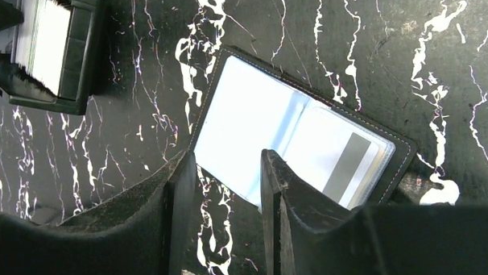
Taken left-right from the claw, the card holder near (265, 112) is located 2.5 centimetres right.
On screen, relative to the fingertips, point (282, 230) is lower.
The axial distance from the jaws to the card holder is 8.2 centimetres.
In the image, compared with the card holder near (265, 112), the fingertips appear lower.
